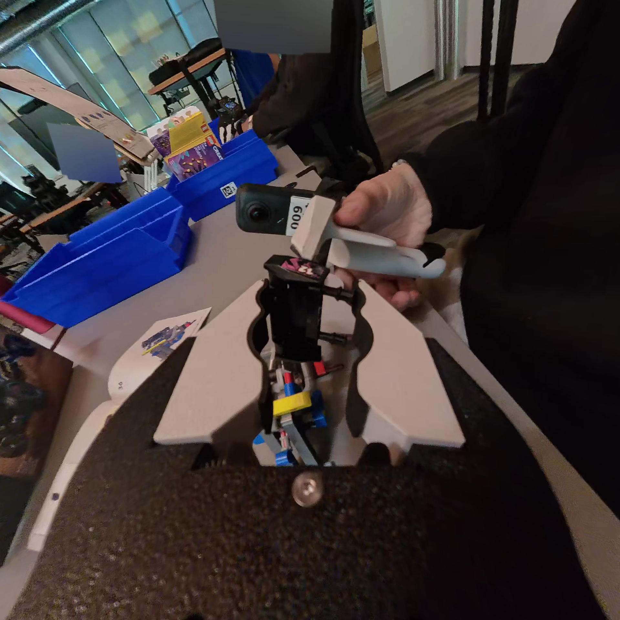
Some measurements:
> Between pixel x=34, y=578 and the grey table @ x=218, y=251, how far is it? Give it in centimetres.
48.9 centimetres
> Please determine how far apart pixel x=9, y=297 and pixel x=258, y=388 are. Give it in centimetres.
About 62.9 centimetres, straight-line.
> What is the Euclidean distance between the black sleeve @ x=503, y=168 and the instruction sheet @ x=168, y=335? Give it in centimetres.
That's roughly 42.0 centimetres.
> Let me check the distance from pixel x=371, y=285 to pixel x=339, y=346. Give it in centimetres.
Close to 6.6 centimetres.
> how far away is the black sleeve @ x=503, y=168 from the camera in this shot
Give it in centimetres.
About 23.7 centimetres.
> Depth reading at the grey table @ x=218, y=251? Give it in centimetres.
Depth: 48.9 centimetres.
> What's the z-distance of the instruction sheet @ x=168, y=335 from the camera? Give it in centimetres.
It's roughly 35.3 centimetres from the lens.
